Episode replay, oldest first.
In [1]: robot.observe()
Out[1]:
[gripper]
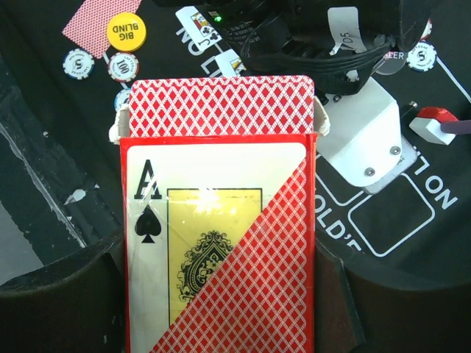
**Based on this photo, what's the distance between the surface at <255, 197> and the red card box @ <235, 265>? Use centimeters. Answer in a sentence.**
It comes to 2.3 cm.

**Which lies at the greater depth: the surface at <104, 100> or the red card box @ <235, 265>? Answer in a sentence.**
The surface at <104, 100> is more distant.

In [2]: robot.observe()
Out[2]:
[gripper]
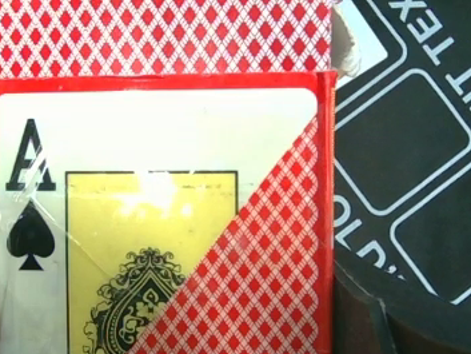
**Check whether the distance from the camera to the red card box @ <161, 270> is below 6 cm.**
no

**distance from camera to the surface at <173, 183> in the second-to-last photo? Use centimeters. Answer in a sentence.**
I'd say 10.5 cm.

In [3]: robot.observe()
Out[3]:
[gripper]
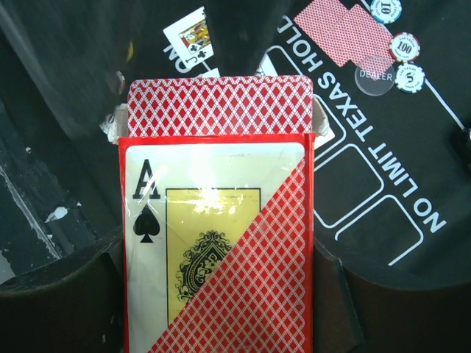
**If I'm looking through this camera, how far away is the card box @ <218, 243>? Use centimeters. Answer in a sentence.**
I'd estimate 10.3 cm.

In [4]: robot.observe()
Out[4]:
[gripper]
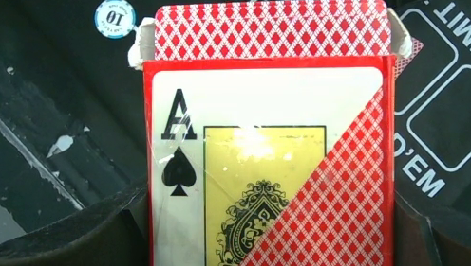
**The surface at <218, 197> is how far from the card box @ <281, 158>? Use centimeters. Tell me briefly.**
approx 1.9 cm

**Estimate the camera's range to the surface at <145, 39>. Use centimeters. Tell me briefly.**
Estimated at 11.3 cm.

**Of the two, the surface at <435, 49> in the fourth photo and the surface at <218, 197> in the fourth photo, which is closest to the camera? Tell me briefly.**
Should be the surface at <218, 197> in the fourth photo.

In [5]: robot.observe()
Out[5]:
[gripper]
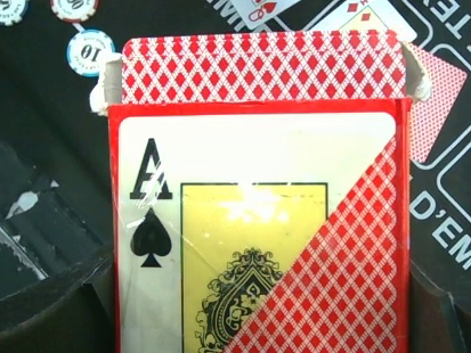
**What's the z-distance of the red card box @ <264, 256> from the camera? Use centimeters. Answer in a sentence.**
It's 10.4 cm away.

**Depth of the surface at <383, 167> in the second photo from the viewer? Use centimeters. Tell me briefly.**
Roughly 42.5 cm from the viewpoint.

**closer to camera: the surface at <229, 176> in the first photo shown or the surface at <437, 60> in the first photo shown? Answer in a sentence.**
Pretty sure it's the surface at <229, 176> in the first photo shown.

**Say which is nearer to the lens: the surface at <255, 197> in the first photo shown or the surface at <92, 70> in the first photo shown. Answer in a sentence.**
Pretty sure it's the surface at <255, 197> in the first photo shown.

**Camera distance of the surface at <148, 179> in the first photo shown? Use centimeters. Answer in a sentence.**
It's roughly 10.6 cm from the lens.

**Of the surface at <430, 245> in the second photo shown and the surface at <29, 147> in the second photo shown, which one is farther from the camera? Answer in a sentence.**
That would be the surface at <430, 245> in the second photo shown.

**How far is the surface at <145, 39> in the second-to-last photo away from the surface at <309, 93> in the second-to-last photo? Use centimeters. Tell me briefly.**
Estimated: 4.7 cm.

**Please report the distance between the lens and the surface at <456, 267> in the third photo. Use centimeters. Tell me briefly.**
39.8 cm from the camera.

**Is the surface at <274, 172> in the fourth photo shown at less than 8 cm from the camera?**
no

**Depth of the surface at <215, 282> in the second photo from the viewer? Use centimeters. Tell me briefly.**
10.4 cm, roughly.

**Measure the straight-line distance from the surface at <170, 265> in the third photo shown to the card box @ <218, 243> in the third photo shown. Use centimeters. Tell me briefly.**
Estimated: 1.7 cm.

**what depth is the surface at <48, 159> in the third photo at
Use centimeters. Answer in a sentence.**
It's 38.6 cm away.

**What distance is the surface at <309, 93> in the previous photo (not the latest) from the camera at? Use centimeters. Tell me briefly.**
Close to 10.2 cm.

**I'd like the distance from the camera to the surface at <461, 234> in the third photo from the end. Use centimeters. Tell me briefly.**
40.2 cm.

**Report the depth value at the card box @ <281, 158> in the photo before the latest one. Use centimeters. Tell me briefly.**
About 10.3 cm.

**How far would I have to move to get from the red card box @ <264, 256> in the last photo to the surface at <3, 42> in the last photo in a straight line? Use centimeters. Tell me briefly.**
approx 39.8 cm

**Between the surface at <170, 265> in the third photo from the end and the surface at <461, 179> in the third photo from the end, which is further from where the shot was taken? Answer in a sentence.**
The surface at <461, 179> in the third photo from the end is more distant.

